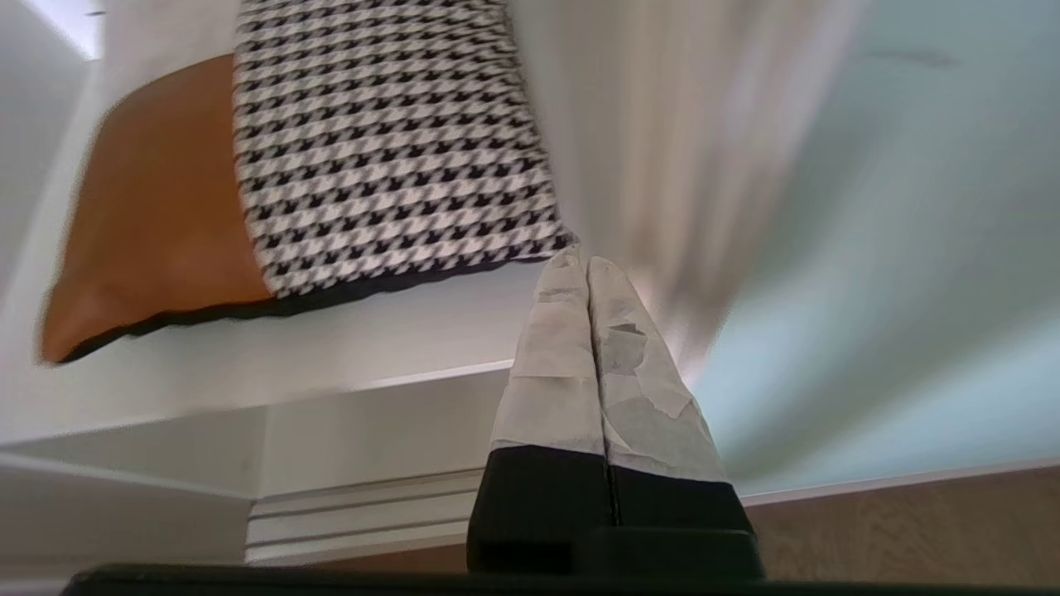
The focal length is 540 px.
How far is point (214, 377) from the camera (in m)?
0.461
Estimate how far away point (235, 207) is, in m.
0.396
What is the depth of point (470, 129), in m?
0.414
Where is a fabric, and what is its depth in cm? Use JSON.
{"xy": [318, 168], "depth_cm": 39.8}
